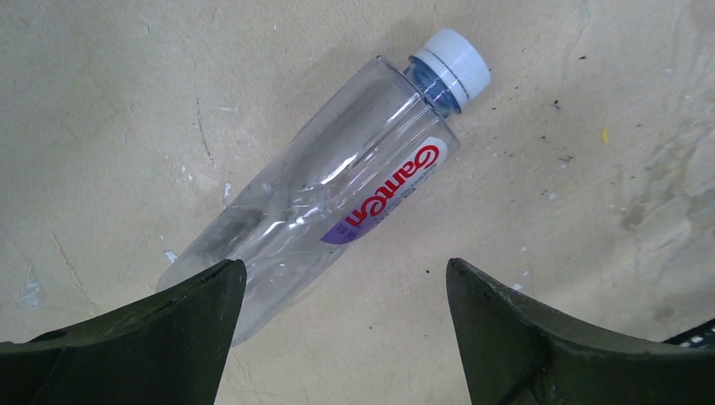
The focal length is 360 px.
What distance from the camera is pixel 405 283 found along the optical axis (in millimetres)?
224

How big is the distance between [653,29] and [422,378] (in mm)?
244

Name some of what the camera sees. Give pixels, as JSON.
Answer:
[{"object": "clear plastic bottle", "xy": [337, 194]}]

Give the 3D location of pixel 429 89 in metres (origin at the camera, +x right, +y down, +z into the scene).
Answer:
(0.028, -0.049, 0.154)

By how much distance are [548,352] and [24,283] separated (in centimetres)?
27.4

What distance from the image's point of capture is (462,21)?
0.582 feet

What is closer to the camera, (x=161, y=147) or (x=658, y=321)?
(x=161, y=147)

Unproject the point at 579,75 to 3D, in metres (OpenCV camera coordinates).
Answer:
(0.114, -0.068, 0.188)

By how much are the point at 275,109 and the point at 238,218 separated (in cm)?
6.0

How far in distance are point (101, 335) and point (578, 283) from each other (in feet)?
0.818

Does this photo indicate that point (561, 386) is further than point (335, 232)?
No

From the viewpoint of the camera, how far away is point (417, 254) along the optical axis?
218 mm

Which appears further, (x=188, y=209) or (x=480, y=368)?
(x=188, y=209)

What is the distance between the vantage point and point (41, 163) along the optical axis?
189 mm

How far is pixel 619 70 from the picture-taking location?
189 millimetres

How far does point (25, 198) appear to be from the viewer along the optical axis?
19.5cm

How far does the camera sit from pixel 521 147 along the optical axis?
0.655ft

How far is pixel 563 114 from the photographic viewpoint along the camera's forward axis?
19.5 centimetres
